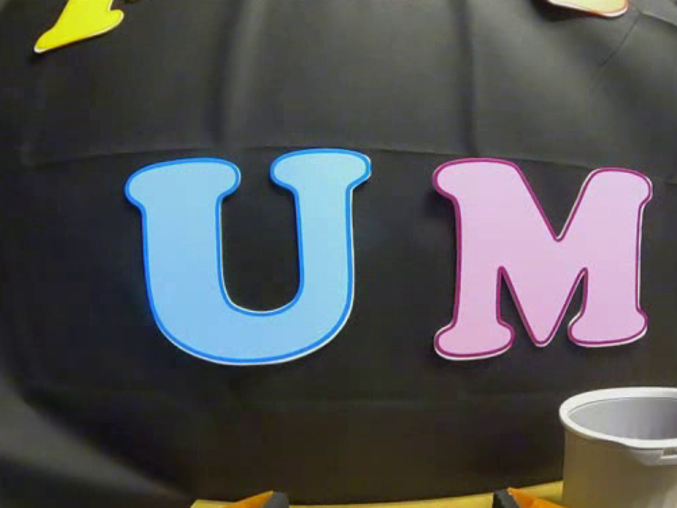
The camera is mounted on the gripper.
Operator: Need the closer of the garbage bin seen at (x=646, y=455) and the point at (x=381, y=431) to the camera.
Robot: In the depth comparison of the garbage bin seen at (x=646, y=455) and the point at (x=381, y=431), the closer one is the garbage bin seen at (x=646, y=455).
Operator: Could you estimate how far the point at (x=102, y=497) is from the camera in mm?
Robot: As far as I can tell, the point at (x=102, y=497) is 507 millimeters from the camera.
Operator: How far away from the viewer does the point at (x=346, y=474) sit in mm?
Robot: Seen from the camera, the point at (x=346, y=474) lies at a depth of 540 millimeters.
